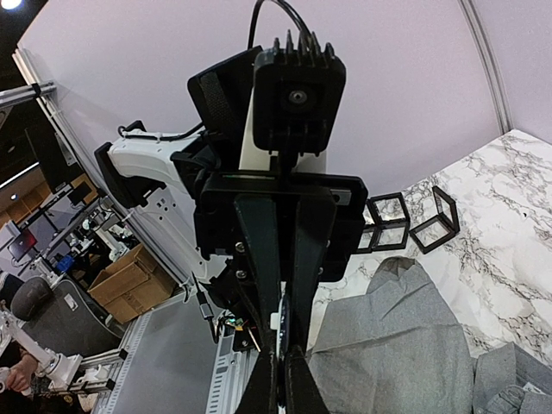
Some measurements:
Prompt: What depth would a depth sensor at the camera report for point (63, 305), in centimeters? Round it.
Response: 132

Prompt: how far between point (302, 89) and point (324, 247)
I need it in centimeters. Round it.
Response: 7

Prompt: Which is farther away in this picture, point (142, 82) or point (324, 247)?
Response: point (142, 82)

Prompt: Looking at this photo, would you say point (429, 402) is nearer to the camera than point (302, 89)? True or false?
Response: False

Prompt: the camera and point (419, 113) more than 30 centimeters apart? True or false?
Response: True

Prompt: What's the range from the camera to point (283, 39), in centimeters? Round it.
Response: 55

